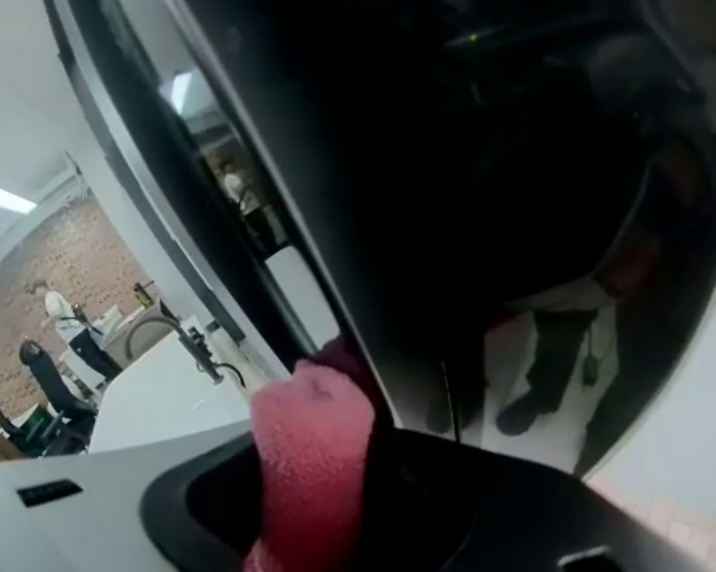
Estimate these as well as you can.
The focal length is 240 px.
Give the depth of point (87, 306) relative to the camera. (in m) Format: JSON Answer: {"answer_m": 1.98}
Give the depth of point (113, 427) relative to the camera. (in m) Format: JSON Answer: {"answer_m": 0.67}
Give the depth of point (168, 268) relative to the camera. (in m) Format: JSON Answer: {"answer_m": 1.88}
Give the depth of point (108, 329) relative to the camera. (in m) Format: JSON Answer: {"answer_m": 2.05}
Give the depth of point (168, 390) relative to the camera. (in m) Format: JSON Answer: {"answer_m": 1.06}
